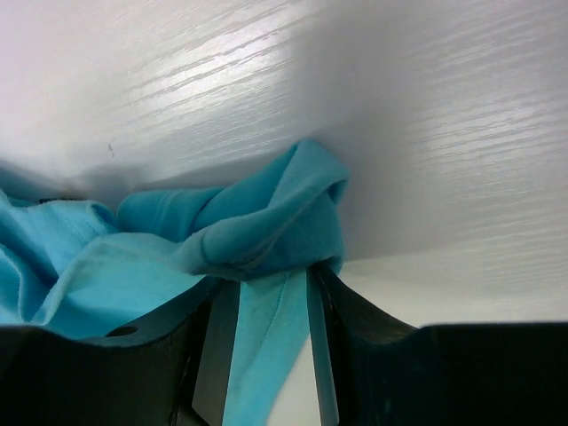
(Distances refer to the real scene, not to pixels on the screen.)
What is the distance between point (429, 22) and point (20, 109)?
154 mm

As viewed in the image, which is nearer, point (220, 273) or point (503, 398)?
point (503, 398)

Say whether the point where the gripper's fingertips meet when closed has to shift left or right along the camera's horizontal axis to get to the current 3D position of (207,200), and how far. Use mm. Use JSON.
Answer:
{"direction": "left", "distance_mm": 26}

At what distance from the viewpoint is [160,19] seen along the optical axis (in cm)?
11.0

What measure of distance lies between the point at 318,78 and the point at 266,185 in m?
0.041

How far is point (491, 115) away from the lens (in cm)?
10.6

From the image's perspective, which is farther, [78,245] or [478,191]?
[78,245]

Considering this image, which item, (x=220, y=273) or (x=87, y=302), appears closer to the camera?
(x=220, y=273)

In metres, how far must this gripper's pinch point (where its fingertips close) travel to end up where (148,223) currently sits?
0.056

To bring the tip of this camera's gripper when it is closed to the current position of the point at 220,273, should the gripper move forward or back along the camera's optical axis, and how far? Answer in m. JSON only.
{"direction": "back", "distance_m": 0.031}

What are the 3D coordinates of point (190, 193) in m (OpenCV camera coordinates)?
(-0.038, -0.009, 0.140)

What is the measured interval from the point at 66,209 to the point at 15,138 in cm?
3.7

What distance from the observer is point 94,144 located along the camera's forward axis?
143 mm

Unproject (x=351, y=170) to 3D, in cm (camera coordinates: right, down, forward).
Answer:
(2.4, -1.6, 12.6)

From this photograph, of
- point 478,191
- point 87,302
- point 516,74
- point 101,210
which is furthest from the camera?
point 87,302

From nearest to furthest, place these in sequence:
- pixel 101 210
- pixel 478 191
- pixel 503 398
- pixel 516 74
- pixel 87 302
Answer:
1. pixel 503 398
2. pixel 516 74
3. pixel 478 191
4. pixel 101 210
5. pixel 87 302

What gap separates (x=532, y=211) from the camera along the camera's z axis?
4.72 inches

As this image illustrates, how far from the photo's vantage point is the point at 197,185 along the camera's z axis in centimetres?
14.4

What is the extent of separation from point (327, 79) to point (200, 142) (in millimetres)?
53

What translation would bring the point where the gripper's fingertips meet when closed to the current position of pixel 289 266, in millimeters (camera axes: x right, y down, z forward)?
(7, 1, -13)

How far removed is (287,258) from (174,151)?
60mm

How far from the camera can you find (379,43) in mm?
101

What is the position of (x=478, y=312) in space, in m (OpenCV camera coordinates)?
(0.083, 0.042, 0.150)

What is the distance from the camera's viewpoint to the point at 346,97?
0.366 ft

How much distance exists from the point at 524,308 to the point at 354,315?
0.104 metres

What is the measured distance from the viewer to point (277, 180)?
0.127 m

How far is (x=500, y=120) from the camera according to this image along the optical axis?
0.106 metres
